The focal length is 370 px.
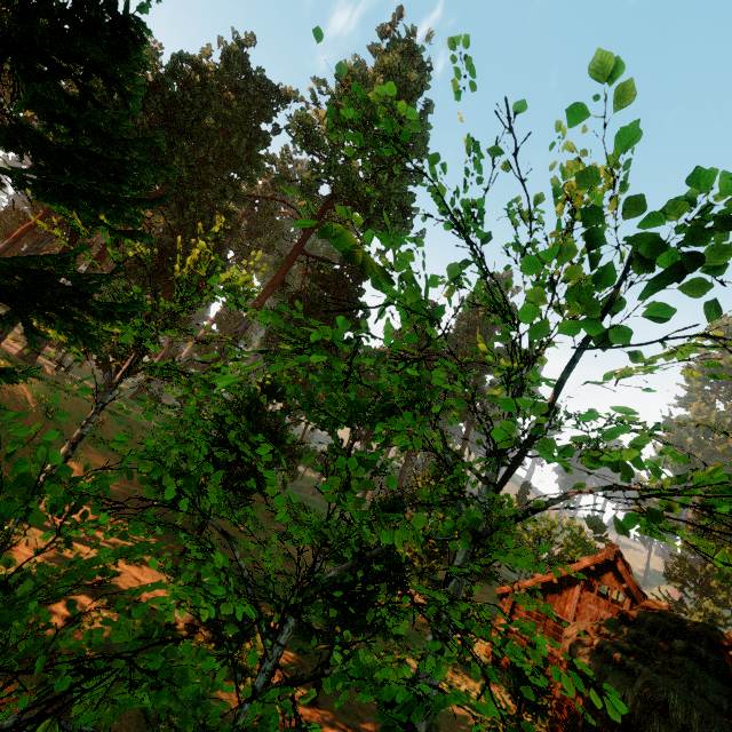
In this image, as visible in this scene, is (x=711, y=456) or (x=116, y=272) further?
(x=711, y=456)

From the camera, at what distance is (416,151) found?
1740 inches

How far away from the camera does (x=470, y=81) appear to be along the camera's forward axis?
16.8ft

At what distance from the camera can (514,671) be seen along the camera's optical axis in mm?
13070

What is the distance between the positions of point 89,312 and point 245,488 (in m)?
12.1

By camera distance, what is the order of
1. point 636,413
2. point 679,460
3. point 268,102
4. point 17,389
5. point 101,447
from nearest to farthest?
1. point 636,413
2. point 679,460
3. point 17,389
4. point 101,447
5. point 268,102

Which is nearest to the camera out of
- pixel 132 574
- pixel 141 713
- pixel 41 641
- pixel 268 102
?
pixel 41 641

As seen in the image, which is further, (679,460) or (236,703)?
(236,703)

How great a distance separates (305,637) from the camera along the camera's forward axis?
34.6ft

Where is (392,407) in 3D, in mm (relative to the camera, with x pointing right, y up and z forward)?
(415, -644, 5648)

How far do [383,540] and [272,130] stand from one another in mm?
48797

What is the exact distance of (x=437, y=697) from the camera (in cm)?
300

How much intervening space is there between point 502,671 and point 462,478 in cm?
2015

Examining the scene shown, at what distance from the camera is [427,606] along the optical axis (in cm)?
324

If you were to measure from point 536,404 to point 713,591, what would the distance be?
5938cm

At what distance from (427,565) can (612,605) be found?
9813 millimetres

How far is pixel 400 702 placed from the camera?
2928 millimetres

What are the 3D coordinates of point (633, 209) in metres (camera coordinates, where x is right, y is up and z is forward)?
(2.84, 1.66, 3.89)

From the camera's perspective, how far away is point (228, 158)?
36.7m

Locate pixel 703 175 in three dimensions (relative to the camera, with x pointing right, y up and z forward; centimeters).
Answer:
(311, 175, 337)

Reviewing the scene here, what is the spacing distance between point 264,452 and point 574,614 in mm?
22766

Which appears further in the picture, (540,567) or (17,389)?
(17,389)

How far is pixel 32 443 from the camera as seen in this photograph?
58.6ft
